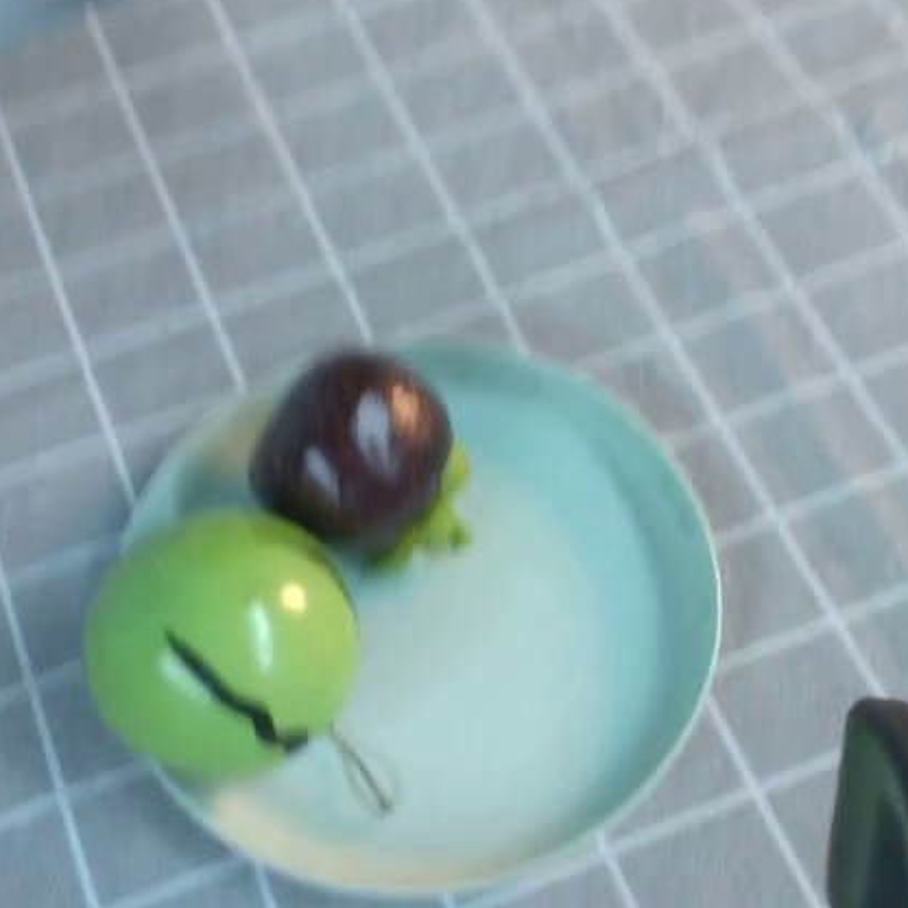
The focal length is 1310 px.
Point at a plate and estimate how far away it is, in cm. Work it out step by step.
Location: (538, 662)
Edges: (350, 892), (619, 405)
Span in pixels = √((619 - 350)² + (892 - 405)²) = 556 px
Physical span ≈ 18.5 cm
Distance = focal length · physical span / span in pixels = 1310 · 18.5 / 556 = 43.6 cm
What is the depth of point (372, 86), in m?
0.549
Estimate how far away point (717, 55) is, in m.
0.540
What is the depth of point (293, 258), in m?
0.514
